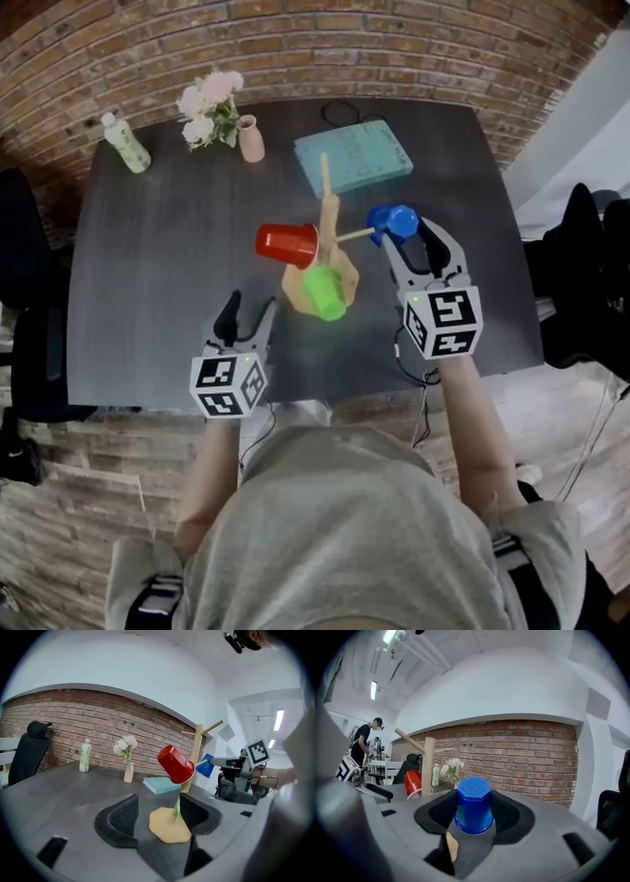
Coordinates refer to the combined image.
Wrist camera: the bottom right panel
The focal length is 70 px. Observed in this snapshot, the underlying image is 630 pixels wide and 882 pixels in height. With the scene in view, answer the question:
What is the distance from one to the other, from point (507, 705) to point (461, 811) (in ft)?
2.25

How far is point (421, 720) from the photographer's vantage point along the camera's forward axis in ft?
3.46

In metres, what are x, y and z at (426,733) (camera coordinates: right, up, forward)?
(-0.824, 0.356, 1.148)

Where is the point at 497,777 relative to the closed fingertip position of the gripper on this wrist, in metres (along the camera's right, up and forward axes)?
(0.221, -0.158, 0.497)

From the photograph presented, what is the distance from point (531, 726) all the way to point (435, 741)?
114.8cm

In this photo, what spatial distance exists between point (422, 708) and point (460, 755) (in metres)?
1.27

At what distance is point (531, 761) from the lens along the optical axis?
506mm

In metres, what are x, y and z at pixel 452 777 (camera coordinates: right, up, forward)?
(-0.139, -0.160, 0.480)

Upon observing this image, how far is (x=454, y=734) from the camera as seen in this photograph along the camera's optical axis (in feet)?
2.83

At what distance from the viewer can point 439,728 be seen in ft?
3.28

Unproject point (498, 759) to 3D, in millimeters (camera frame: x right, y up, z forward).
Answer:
(220, -50, 623)

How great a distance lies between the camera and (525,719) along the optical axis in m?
0.51

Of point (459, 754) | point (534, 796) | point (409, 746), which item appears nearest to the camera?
point (534, 796)

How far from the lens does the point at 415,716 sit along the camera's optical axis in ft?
3.96

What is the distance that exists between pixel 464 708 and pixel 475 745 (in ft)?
1.29

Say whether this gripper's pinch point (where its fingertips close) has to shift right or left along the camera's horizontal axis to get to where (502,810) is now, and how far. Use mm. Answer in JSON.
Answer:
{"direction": "right", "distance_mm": 43}

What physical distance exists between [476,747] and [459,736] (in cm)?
26.1

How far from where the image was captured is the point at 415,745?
0.12 meters

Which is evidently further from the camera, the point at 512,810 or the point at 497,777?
the point at 497,777

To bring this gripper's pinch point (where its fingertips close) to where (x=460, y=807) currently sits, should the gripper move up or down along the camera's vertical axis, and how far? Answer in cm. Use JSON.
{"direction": "down", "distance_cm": 2.9}

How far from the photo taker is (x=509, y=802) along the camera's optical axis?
0.221ft

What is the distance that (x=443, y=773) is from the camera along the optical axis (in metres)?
0.46

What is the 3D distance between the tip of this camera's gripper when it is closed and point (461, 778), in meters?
0.69

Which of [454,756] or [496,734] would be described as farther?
[454,756]

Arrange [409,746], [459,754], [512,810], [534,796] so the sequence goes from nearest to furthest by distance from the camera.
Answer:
[512,810] < [534,796] < [459,754] < [409,746]

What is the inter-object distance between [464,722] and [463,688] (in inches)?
18.66
